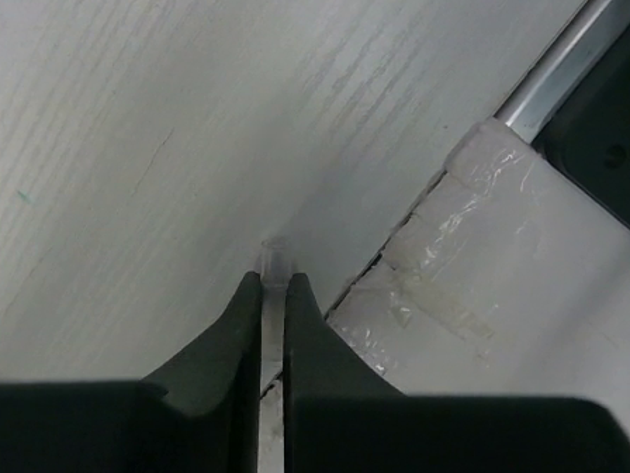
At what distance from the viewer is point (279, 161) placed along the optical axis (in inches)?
5.50

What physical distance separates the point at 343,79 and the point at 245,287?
5.6cm

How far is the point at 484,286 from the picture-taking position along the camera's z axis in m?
0.155

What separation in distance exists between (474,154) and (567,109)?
0.99 inches

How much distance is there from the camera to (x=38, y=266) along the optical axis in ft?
0.468

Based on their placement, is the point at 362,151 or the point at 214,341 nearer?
the point at 214,341

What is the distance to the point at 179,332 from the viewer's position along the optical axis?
6.05 inches

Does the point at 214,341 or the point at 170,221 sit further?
the point at 170,221

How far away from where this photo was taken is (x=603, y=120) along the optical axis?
13.7cm

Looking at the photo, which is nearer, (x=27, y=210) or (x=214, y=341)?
(x=214, y=341)

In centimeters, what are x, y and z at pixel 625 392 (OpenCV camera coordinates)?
(9.7, 4.8, 17.3)

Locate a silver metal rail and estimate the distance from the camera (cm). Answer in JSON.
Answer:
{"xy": [611, 13], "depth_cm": 13.3}

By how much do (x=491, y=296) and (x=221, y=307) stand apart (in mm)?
76

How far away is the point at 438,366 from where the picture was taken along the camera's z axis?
0.532 feet

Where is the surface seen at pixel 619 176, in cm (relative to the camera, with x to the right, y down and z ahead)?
(7.9, -1.6, 14.3)

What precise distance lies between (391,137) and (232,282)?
0.189ft

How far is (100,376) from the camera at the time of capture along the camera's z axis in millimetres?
156

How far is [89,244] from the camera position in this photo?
142 mm
